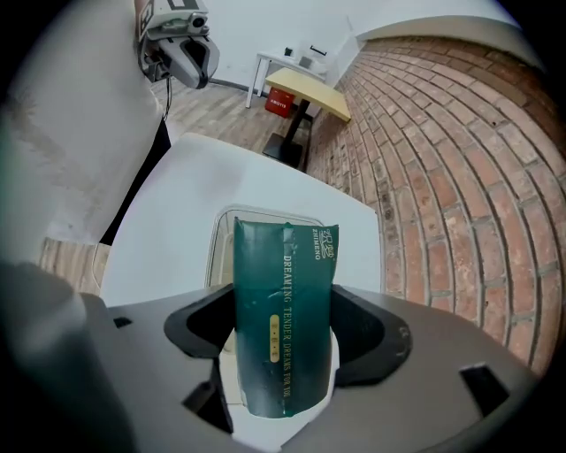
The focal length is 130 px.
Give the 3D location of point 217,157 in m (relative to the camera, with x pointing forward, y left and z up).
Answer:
(0.259, 0.145, 0.146)

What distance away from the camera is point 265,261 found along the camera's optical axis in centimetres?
8.0

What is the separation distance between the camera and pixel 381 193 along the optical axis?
0.395 m

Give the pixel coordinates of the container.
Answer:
(216, 257)

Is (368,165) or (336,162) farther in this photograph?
(336,162)

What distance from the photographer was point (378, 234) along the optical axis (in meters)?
0.361

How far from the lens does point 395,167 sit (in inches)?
13.96

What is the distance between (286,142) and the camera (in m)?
1.283

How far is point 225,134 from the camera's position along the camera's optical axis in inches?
46.95

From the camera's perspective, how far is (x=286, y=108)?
4.997 ft

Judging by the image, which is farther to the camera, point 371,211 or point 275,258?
point 371,211

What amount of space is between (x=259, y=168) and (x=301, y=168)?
1.209 meters

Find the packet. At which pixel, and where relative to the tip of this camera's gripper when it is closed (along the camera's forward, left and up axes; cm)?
[283,318], offset (-3.5, -0.7, -0.4)

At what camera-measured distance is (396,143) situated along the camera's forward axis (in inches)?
14.11

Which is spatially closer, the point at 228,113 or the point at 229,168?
the point at 229,168

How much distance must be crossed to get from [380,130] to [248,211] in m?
0.683

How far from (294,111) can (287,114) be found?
0.283 m

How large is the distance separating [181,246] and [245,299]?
184 mm

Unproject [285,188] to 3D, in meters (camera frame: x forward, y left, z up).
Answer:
(0.295, -0.004, 0.081)
